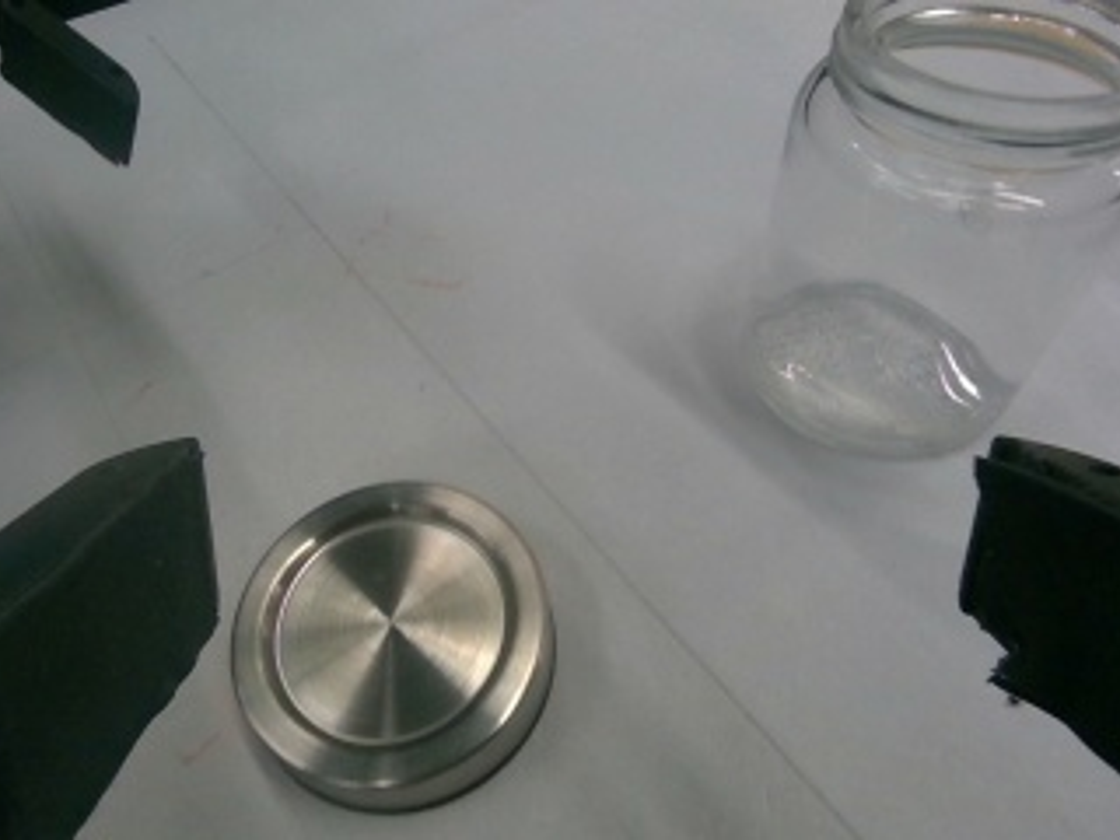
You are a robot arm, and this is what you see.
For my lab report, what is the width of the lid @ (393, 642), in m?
Around 0.069 metres, I'd say.
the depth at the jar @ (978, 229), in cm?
It's roughly 15.5 centimetres from the lens.
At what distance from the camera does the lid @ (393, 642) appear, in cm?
It's roughly 16.7 centimetres from the lens.
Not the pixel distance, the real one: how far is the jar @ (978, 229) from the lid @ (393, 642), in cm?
I'd say 15.0 centimetres.
